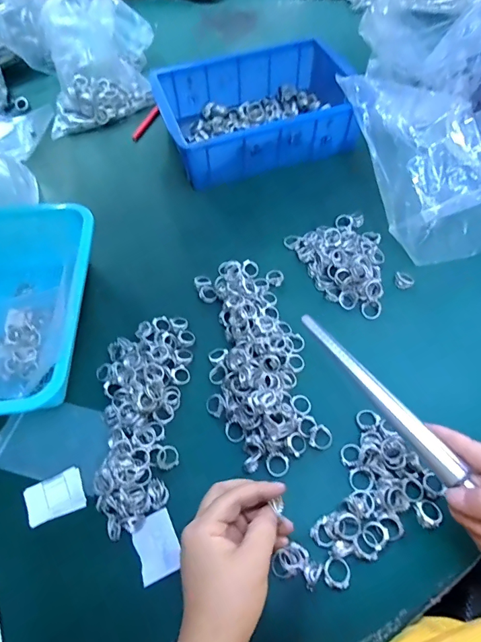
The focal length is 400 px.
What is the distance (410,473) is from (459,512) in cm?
8.5

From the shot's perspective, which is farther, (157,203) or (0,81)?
(0,81)

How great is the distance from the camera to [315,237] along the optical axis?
0.539m

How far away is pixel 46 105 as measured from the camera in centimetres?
71.6

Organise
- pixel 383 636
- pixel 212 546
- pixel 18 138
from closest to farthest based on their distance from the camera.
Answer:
1. pixel 212 546
2. pixel 383 636
3. pixel 18 138

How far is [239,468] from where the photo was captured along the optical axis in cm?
40.1

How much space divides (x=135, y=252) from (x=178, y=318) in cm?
13.0

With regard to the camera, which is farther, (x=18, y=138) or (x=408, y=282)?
(x=18, y=138)

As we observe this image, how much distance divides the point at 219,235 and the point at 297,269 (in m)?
0.120

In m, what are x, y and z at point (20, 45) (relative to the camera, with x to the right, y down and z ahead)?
(-0.397, -0.496, 0.724)

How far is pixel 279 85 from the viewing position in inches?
27.83

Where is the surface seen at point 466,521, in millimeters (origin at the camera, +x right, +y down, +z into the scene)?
(167, 148, 296)

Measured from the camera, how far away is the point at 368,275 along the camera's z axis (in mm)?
484

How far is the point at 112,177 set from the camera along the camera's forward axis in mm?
642

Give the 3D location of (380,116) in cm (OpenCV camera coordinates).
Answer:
(18.8, -27.5, 54.1)

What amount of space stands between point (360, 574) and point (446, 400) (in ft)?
0.685

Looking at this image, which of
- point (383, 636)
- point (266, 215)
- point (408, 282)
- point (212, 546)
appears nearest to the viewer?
point (212, 546)

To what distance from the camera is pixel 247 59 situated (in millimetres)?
664

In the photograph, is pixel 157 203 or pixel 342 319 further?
pixel 157 203

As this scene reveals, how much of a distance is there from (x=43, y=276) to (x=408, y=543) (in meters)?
0.509

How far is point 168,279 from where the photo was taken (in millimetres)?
526

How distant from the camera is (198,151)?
1.805 ft

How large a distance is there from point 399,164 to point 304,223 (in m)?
0.147
